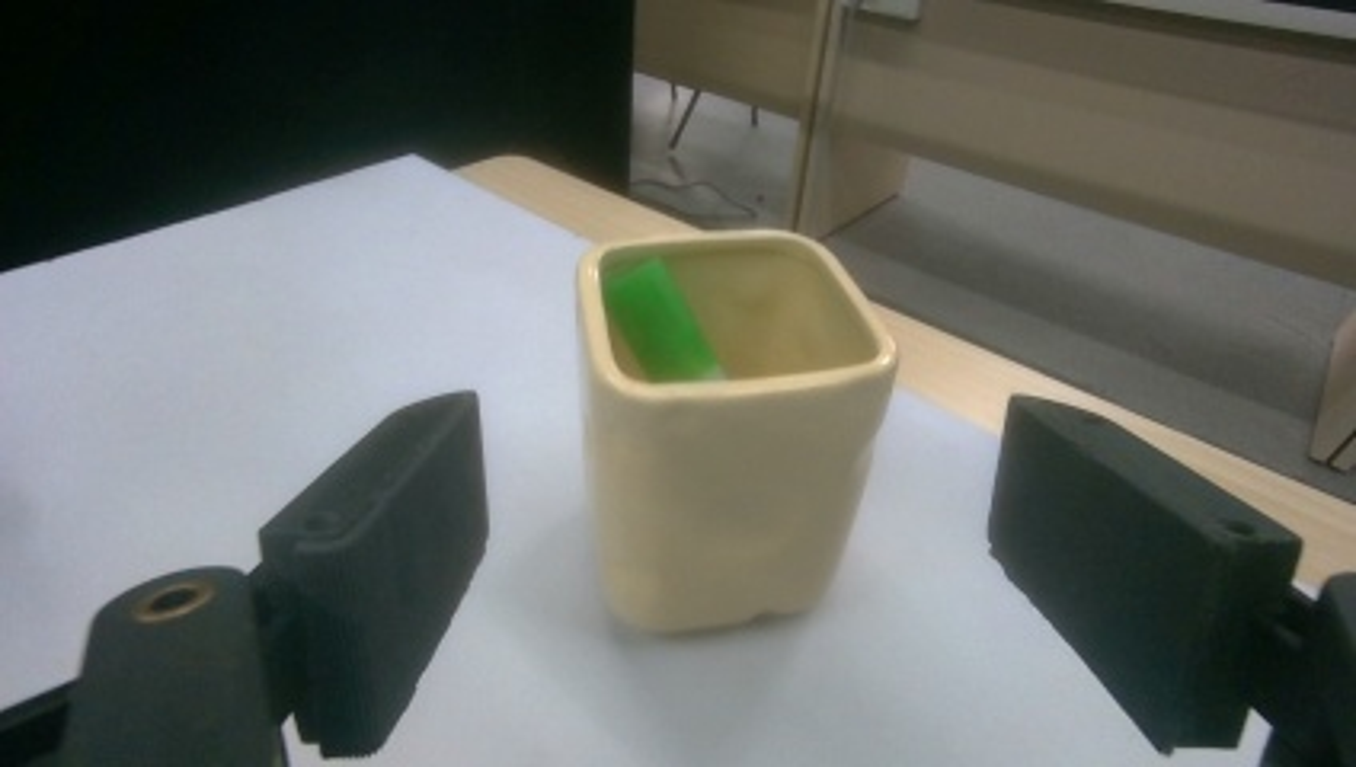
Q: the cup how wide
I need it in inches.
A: ~3.1 inches.
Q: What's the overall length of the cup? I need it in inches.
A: ~5.2 inches.
